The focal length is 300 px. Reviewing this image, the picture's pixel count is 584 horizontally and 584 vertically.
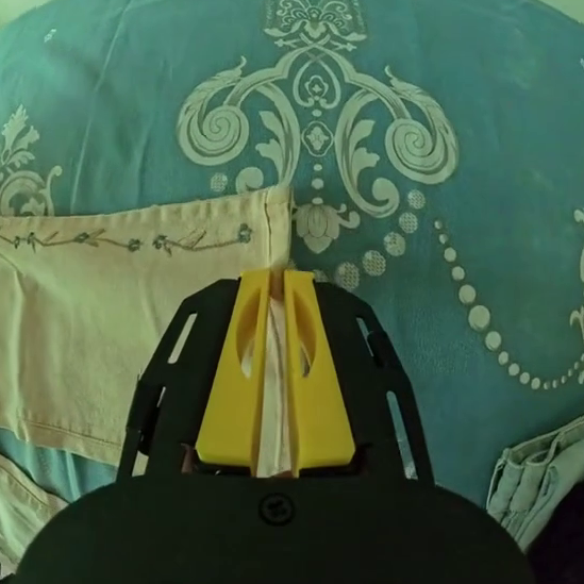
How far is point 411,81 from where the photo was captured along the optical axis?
0.213 metres

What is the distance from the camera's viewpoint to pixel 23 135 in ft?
0.755

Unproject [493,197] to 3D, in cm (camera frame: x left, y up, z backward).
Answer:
(-16.5, 7.5, -20.6)

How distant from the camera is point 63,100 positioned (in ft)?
0.747

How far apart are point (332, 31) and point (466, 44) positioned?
5.61 inches

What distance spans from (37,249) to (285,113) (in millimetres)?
256

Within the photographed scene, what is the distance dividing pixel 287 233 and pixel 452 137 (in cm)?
16.3

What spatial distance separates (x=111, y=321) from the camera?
0.702ft

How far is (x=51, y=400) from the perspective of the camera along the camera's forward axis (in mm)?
213

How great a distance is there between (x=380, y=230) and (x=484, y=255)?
0.087m

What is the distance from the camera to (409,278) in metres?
0.205

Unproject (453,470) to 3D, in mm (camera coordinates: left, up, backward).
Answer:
(-129, -141, -194)

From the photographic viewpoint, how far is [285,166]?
0.698 ft

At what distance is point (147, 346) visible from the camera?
0.212 meters

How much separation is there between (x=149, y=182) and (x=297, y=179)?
121mm

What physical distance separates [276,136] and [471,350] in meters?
0.221

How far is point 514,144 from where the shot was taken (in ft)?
0.678

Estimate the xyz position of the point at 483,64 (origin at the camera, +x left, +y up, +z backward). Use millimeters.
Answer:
(-196, 224, -211)
